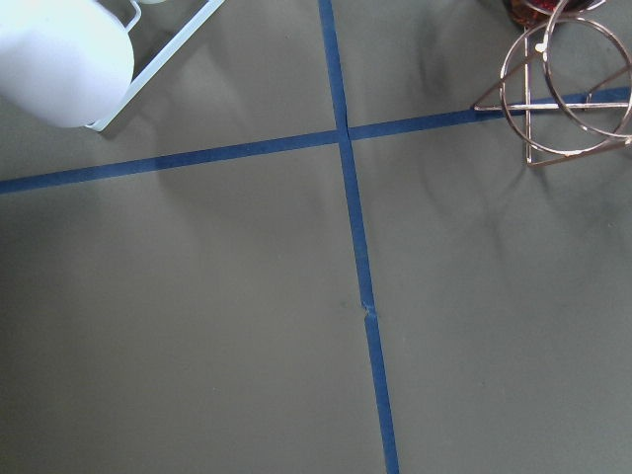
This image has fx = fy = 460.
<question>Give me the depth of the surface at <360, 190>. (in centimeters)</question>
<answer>34.5 cm</answer>
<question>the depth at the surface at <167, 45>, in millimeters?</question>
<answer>337 mm</answer>
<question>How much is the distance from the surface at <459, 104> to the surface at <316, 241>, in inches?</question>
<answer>5.8 in</answer>
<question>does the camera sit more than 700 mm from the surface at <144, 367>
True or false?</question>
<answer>false</answer>
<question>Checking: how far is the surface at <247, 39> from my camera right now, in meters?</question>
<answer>0.343 m</answer>
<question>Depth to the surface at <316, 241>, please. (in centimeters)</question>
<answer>34.6 cm</answer>
